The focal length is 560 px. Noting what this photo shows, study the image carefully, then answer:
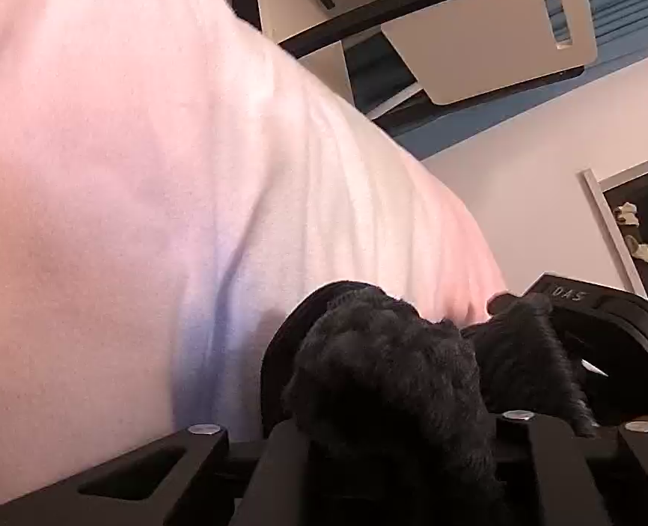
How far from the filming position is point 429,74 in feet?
3.324

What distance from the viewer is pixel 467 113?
1584mm

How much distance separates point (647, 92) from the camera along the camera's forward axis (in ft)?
4.707

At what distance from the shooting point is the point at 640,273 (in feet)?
4.639

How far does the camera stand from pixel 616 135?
1.466 metres

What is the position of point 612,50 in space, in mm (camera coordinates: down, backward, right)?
(-632, -1416, 823)

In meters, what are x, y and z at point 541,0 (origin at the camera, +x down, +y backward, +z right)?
(-0.432, -0.801, 0.339)

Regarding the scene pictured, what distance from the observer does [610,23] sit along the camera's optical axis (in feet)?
4.661

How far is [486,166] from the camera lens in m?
1.642

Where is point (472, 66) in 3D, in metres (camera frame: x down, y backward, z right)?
(-0.369, -0.988, 0.269)

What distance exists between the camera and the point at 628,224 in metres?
1.473

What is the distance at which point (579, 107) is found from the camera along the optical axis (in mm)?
1532
